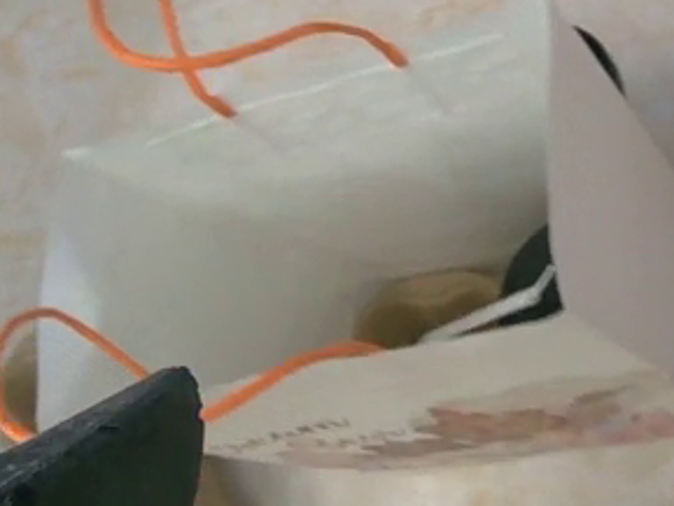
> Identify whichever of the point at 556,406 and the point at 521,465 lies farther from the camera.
Farther: the point at 521,465
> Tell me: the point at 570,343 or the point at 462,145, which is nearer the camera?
It's the point at 570,343.
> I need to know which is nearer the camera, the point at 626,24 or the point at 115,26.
the point at 626,24
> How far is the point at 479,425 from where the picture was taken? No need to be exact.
Approximately 0.43 meters.
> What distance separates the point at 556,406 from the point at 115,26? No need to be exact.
I get 0.59 meters.
